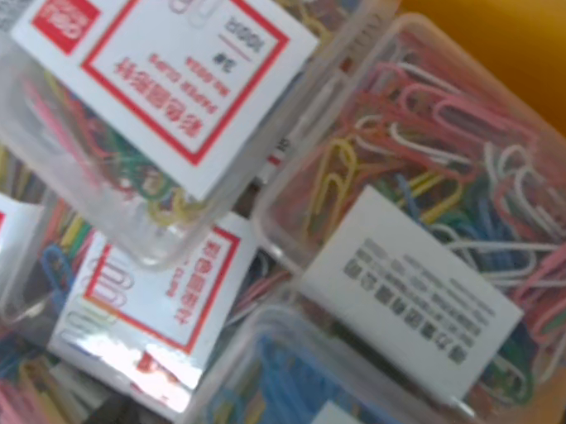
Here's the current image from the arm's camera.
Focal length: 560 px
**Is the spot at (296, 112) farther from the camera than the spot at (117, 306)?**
no

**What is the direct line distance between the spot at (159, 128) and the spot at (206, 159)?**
roughly 10 mm

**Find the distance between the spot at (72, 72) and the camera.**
roughly 106 mm

